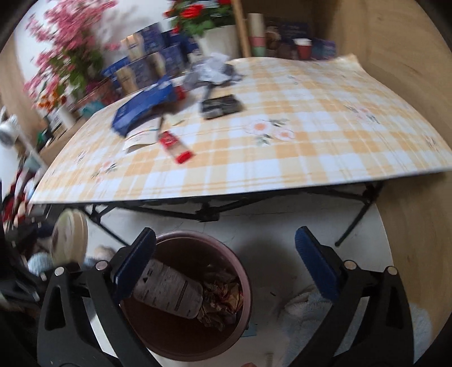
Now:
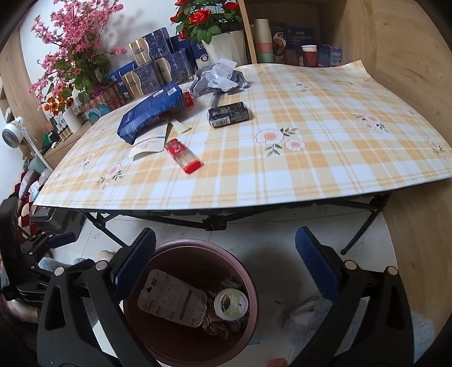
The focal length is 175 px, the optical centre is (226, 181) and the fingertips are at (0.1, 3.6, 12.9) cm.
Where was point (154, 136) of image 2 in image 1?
[147, 129]
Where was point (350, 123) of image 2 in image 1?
[340, 115]
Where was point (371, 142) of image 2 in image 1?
[362, 133]
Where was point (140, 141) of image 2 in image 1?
[133, 134]
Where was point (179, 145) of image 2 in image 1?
[171, 137]
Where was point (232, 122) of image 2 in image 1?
[224, 114]
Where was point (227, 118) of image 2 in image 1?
[218, 110]
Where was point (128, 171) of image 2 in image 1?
[122, 164]
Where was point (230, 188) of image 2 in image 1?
[220, 177]
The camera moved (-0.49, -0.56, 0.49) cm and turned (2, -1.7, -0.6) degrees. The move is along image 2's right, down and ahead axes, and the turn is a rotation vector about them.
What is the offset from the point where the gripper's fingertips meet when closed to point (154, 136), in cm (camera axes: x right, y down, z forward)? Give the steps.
In image 1: (147, 129)
Lens distortion: too large to triangulate
Depth ≈ 28.0 cm
Right of the camera ≈ -12.6 cm
Down from the camera ≈ -7.8 cm
Offset = (right, down, depth) − fingertips = (-12.6, -7.8, 28.0) − (0.1, 3.6, 12.9) = (-12.7, -11.4, 15.1) cm
Between the fingers? no
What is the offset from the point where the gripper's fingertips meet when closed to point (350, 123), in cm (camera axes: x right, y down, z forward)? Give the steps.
In image 1: (340, 115)
Lens distortion: too large to triangulate
Depth ≈ 21.7 cm
Right of the camera ≈ 19.9 cm
Down from the camera ≈ -9.2 cm
Offset = (right, down, depth) − fingertips = (19.9, -9.2, 21.7) − (0.1, 3.6, 12.9) = (19.8, -12.8, 8.8) cm
Between the fingers? no
